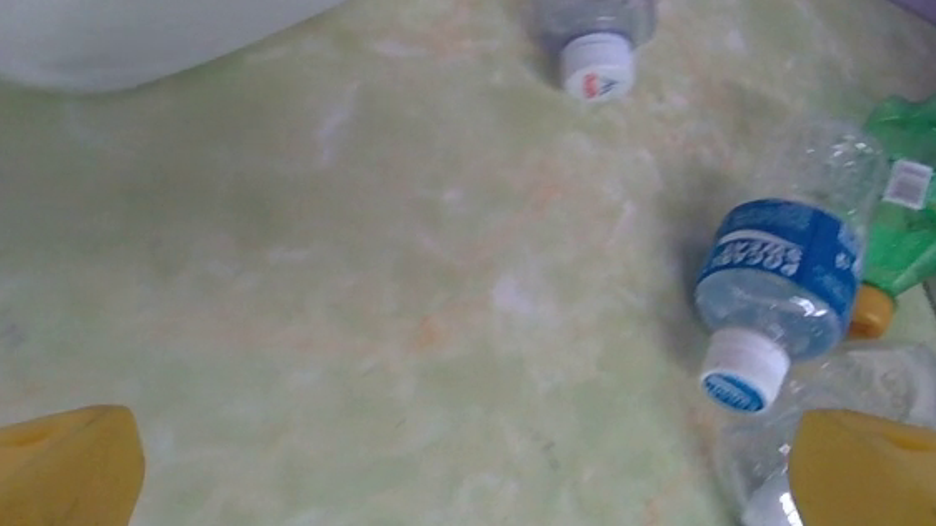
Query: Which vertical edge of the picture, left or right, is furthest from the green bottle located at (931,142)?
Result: left
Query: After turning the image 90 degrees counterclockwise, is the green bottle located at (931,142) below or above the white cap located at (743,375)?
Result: above
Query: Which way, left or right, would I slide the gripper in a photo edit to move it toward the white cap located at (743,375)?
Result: right
